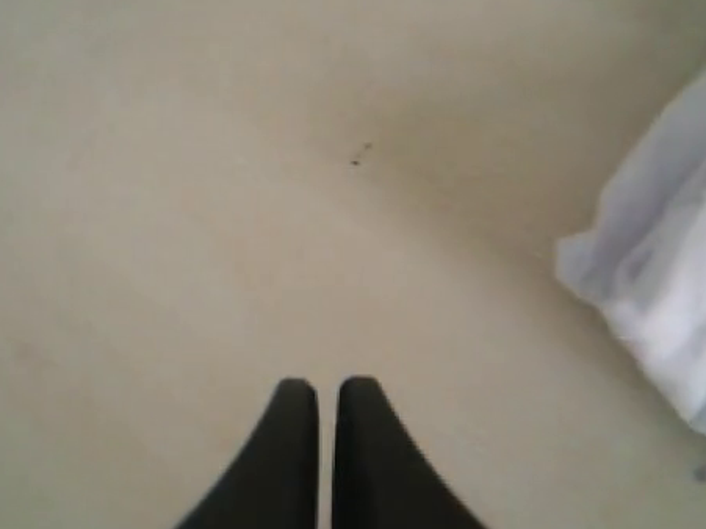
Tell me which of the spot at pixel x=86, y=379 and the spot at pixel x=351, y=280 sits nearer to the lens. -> The spot at pixel x=351, y=280.
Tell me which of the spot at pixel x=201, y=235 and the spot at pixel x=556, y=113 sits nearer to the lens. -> The spot at pixel x=556, y=113.
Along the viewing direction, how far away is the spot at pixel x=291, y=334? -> 32.3 cm.
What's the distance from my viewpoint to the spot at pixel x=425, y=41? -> 31.9 cm.
